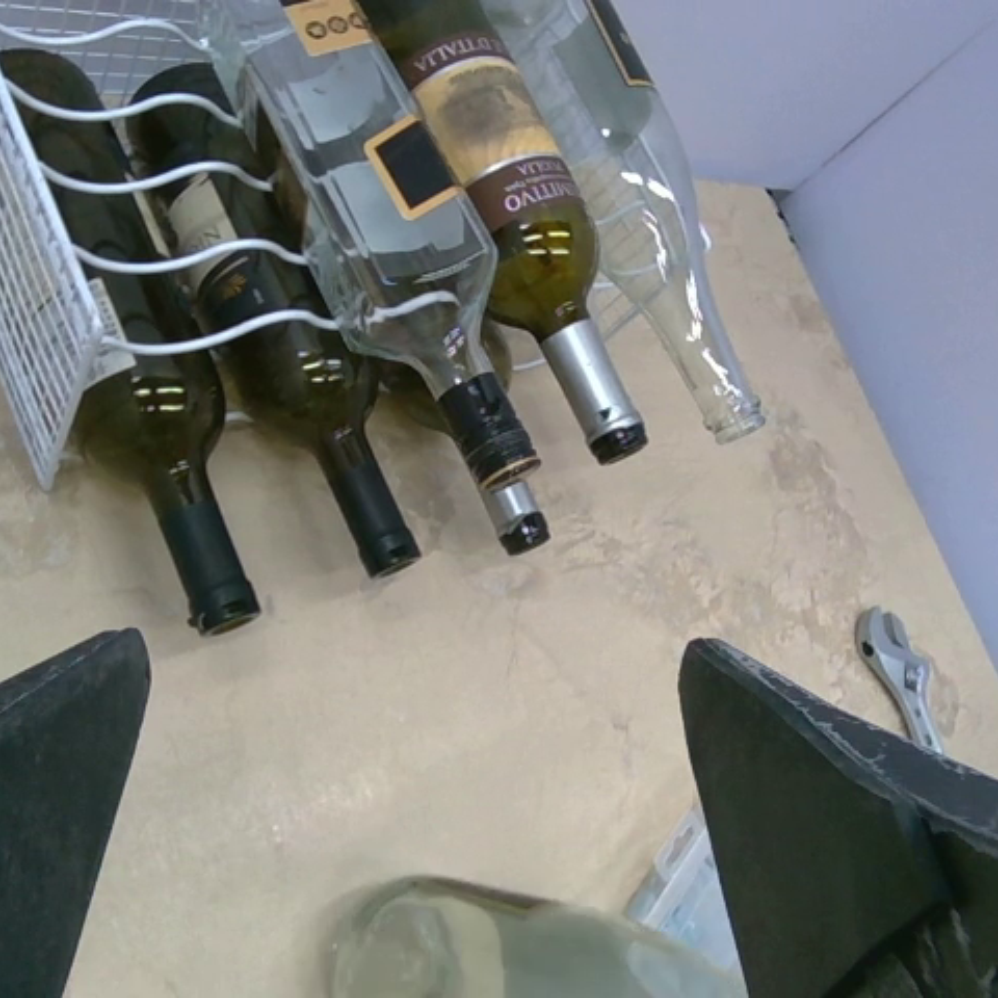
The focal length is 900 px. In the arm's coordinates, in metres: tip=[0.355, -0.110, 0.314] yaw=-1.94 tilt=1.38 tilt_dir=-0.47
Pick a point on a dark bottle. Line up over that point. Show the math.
Dark bottle: pixel (306, 383)
Going straight down, the gripper lands at: (101, 863)
Error right in the image ~ 0.045 m
Error up in the image ~ 0.219 m
Image right, in the arm's axes = (cos(yaw), sin(yaw)) = (cos(-1.94), sin(-1.94)) = (-0.361, -0.933)
Image up, in the arm's axes = (-sin(yaw), cos(yaw)) = (0.933, -0.361)
Move = error right * image right + error up * image up = 0.045 * (-0.361, -0.933) + 0.219 * (0.933, -0.361) = (0.188, -0.121) m
New position = tip + move = (0.355, -0.110) + (0.188, -0.121) = (0.543, -0.231) m
Distance to move = sqrt(0.188**2 + (-0.121)**2) = 0.224 m
Lined up already (within 0.02 m)? 0.224 >= 0.02, so no
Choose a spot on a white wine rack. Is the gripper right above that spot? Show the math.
White wine rack: pixel (123, 40)
Going straight down, the gripper lands at: (101, 863)
Error right in the image ~ -0.077 m (as if seen from straight overhead; perspective puts the point's pixel right of the landing spot)
Error up in the image ~ 0.346 m
Image right, in the arm's axes = (cos(yaw), sin(yaw)) = (cos(-1.94), sin(-1.94)) = (-0.361, -0.933)
Image up, in the arm's axes = (-sin(yaw), cos(yaw)) = (0.933, -0.361)
Move = error right * image right + error up * image up = -0.077 * (-0.361, -0.933) + 0.346 * (0.933, -0.361) = (0.351, -0.053) m
New position = tip + move = (0.355, -0.110) + (0.351, -0.053) = (0.706, -0.163) m
Distance to move = sqrt(0.351**2 + (-0.053)**2) = 0.355 m
Lined up (within 0.02 m)? 0.355 >= 0.02, so no
